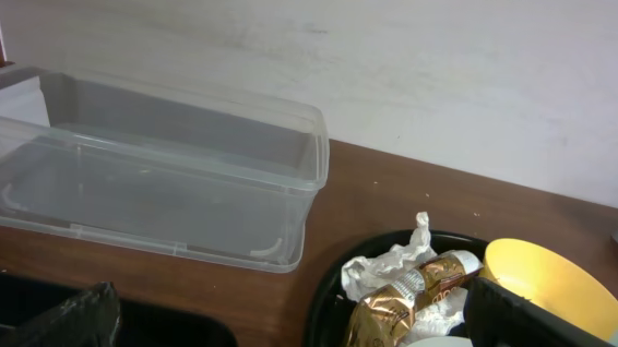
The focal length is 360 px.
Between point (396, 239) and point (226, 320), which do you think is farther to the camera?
point (396, 239)

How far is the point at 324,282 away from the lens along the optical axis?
1.015ft

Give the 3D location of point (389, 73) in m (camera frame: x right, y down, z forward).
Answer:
(0.129, -0.161, 0.575)

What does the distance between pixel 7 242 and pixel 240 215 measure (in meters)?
0.20

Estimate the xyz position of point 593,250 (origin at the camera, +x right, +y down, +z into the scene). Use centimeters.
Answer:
(40.5, 11.0, 51.4)

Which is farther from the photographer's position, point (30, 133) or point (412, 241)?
point (412, 241)

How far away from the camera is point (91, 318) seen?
8.0 centimetres

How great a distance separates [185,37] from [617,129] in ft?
2.38

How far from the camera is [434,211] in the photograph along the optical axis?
0.50 metres

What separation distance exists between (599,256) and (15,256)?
683 millimetres

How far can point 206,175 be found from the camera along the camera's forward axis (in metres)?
0.27

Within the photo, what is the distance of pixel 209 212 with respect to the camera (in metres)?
0.31

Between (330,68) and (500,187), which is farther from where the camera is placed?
(500,187)

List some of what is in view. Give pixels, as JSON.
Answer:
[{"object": "clear box", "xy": [132, 167]}]

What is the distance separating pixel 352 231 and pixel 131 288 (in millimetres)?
236

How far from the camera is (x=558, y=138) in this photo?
1.995ft

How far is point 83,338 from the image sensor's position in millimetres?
77

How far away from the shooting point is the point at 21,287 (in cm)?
21.3
